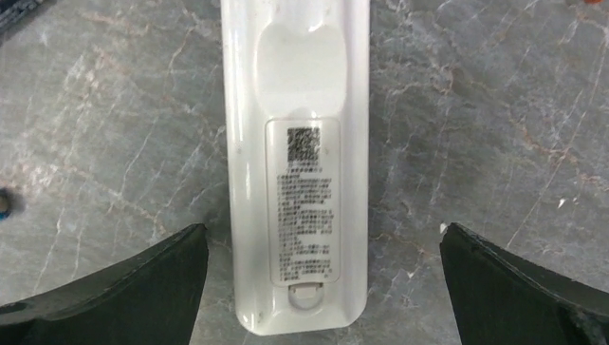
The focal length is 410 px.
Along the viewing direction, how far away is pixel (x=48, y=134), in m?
Approximately 0.144 m
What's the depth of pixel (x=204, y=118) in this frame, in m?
Approximately 0.150 m
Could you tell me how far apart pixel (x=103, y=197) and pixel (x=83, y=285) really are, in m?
Approximately 0.065 m
